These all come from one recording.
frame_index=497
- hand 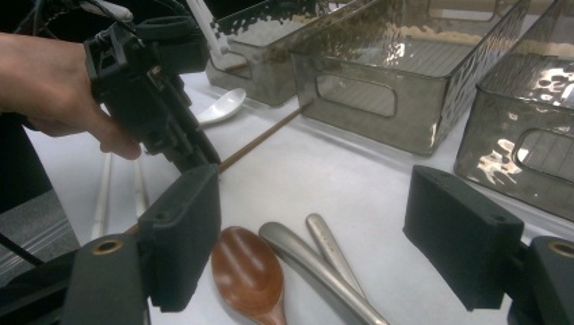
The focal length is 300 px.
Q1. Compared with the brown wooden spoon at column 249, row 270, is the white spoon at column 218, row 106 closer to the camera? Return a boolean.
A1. False

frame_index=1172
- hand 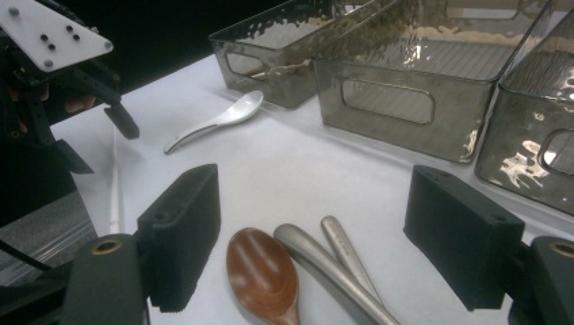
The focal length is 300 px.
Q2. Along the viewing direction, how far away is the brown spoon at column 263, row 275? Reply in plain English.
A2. I'd say 18.0 cm.

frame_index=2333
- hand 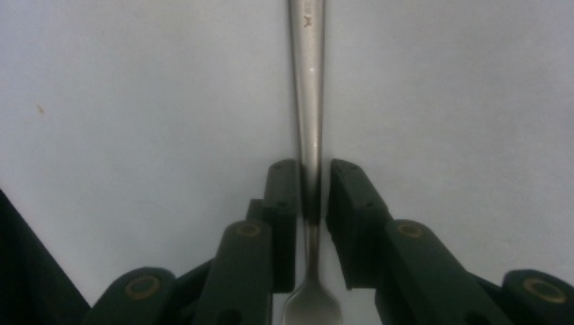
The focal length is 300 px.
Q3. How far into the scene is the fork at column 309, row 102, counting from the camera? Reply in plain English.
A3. Estimated at 10.3 cm.

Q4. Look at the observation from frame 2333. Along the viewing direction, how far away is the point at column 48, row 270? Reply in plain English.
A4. Around 11.7 cm.

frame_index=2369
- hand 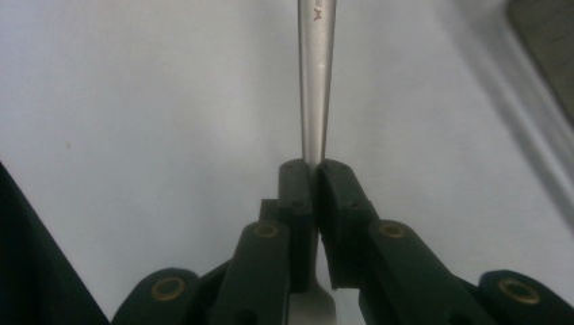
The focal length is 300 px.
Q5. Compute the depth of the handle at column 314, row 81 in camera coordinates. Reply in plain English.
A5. The depth is 8.0 cm.

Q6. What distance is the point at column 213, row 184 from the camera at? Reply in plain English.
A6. 14.4 cm or so.

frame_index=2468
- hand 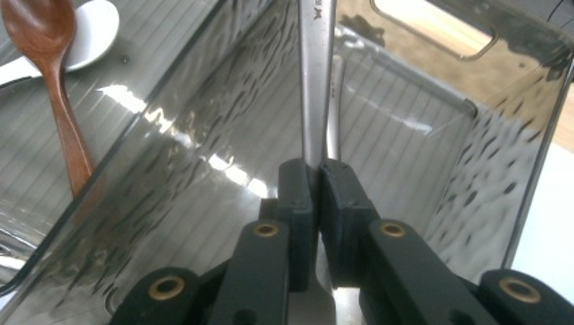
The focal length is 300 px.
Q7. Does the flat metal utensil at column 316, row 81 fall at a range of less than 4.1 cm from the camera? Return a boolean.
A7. False

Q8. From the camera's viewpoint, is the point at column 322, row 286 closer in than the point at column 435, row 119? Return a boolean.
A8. True

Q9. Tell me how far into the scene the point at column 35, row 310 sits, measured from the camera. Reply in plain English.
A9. It's about 10.9 cm away.

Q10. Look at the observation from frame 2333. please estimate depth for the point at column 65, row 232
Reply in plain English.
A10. I'd say 11.4 cm.

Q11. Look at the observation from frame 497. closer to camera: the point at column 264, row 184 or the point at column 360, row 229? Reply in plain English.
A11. The point at column 360, row 229 is in front.

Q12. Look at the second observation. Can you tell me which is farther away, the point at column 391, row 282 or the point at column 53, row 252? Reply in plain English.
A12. The point at column 53, row 252, it's more distant.

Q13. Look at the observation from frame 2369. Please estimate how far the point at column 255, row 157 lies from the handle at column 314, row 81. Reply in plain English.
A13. They're about 7.0 cm apart.

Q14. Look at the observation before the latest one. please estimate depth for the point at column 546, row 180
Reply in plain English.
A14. 14.5 cm.

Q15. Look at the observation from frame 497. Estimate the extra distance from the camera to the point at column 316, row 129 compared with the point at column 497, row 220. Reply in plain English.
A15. Just about 24.6 cm.

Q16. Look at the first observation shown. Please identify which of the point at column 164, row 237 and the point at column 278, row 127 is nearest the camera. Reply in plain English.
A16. That's the point at column 164, row 237.

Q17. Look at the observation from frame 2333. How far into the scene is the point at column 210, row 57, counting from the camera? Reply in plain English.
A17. 10.5 cm.

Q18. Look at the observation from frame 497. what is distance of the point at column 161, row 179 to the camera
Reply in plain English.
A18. 29.3 cm or so.

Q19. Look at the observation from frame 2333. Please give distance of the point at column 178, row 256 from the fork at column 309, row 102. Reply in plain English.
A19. Roughly 7.8 cm in a straight line.

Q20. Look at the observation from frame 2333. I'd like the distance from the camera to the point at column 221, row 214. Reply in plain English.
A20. Somewhere near 11.3 cm.

